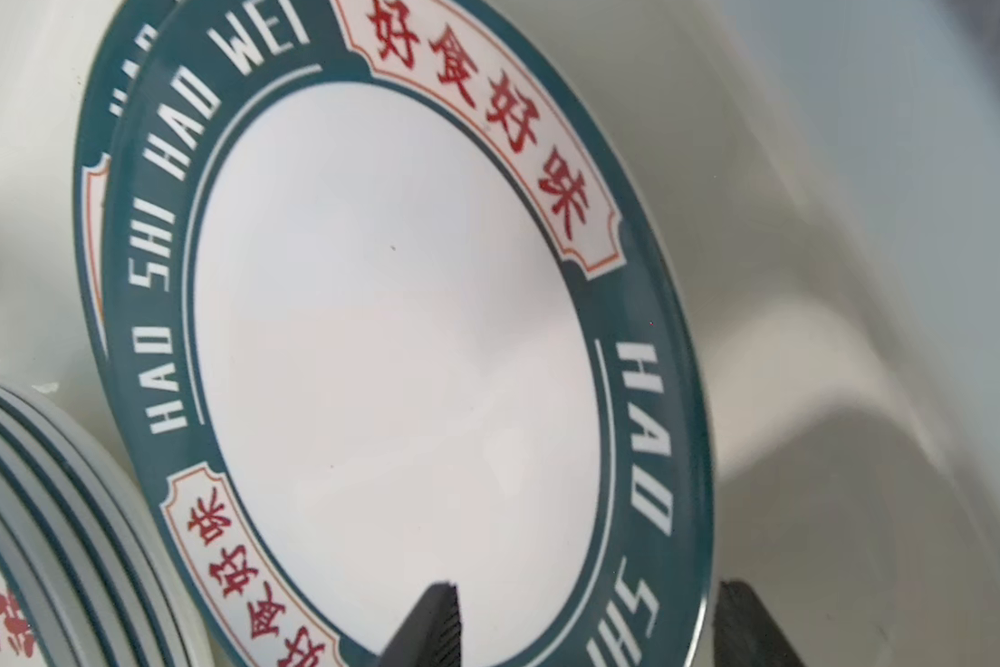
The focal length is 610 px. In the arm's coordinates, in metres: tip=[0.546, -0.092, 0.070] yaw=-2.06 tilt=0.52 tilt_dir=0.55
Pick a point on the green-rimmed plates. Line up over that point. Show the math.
Green-rimmed plates: pixel (396, 352)
Going straight down, the gripper lands at: (630, 534)
Gap right in the image ≈ -0.067 m
Gap up in the image ≈ 0.019 m
Image right, in the arm's axes = (cos(yaw), sin(yaw)) = (cos(-2.06), sin(-2.06)) = (-0.470, -0.883)
Image up, in the arm's axes = (-sin(yaw), cos(yaw)) = (0.883, -0.470)
Move = gap right × image right + gap up × image up = -0.067 × (-0.470, -0.883) + 0.019 × (0.883, -0.470) = (0.048, 0.050) m
New position = tip + move = (0.546, -0.092) + (0.048, 0.050) = (0.594, -0.042) m
Distance to move = √(0.048² + 0.050²) = 0.069 m
Lined up to begin with (within 0.02 m)? 0.069 ≥ 0.02, so no
